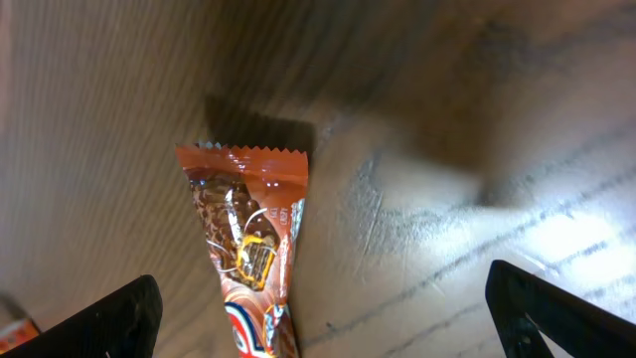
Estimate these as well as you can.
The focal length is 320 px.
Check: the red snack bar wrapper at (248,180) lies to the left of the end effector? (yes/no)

yes

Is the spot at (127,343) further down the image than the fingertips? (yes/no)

Yes.

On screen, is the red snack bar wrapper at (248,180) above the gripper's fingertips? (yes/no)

Yes.

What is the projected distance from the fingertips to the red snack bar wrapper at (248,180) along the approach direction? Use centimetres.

4.0 cm in the pointing direction.

